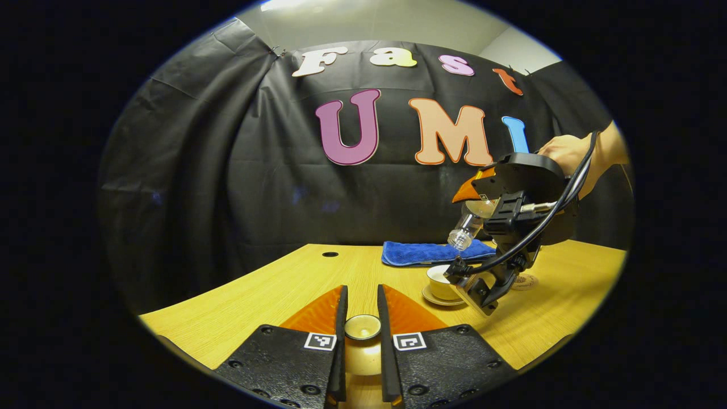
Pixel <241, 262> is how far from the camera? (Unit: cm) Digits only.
56.1
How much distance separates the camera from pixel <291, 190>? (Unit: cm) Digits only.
66.4
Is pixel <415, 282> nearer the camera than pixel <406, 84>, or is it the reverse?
pixel <415, 282>
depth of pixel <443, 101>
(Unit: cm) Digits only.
56.3
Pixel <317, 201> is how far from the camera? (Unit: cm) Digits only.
67.5
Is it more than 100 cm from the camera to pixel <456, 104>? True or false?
false
